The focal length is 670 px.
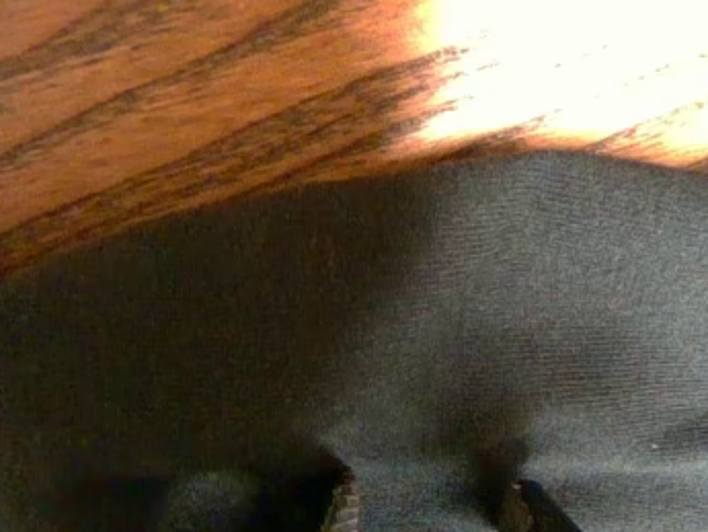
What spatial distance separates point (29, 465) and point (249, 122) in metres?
0.055

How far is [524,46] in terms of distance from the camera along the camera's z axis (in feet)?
0.271

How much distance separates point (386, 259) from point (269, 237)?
15mm

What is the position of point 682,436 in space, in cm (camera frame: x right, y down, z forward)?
(4.8, 2.5, 9.2)

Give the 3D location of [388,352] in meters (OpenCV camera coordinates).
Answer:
(0.005, 0.011, 0.087)

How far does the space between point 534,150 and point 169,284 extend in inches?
1.98

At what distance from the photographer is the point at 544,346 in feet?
0.288

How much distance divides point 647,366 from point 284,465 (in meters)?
0.053

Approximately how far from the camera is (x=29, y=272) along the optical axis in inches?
3.56

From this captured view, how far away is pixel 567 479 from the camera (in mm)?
95

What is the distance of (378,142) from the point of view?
0.088 metres

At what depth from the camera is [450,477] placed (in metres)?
0.095

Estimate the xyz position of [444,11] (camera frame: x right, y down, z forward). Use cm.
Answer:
(1.1, -3.1, 8.0)

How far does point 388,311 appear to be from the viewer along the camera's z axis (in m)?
0.086

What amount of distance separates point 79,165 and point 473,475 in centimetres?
6.7

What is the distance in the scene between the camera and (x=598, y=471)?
94mm

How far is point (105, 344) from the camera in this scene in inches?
3.52
